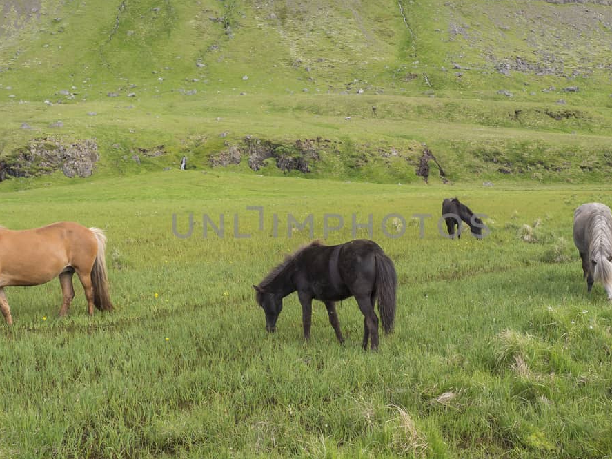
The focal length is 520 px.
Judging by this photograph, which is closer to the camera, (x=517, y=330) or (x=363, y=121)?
(x=517, y=330)

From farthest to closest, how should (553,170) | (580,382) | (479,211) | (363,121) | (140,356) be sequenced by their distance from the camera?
(363,121) > (553,170) > (479,211) > (140,356) > (580,382)

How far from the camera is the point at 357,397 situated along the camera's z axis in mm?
6661

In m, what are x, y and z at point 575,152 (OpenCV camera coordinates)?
(27.70, -7.87, 51.73)

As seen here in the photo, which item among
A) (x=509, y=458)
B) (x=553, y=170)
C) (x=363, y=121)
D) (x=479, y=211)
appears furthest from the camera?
(x=363, y=121)

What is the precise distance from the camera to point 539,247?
1827cm

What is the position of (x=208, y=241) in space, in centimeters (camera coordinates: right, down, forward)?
(-396, 47, 2149)

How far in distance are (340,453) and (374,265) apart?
159 inches

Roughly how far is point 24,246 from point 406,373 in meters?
8.33

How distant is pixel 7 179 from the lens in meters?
46.6

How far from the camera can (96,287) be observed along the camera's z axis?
12.1 meters

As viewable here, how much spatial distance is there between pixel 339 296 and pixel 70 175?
44923mm

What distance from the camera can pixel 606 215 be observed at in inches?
491

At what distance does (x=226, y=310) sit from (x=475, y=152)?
153 ft

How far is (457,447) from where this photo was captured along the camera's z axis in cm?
567

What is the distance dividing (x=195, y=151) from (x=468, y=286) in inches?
1688

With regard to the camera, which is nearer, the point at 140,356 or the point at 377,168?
the point at 140,356

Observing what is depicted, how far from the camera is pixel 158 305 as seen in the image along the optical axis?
12.4 meters

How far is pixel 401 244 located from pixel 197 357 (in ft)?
42.3

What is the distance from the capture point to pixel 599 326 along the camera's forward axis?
29.0 ft

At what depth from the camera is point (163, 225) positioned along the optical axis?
25.7 meters

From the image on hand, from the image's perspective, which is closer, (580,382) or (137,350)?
(580,382)

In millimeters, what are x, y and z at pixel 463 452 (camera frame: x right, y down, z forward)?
(1672, 2353, 5438)
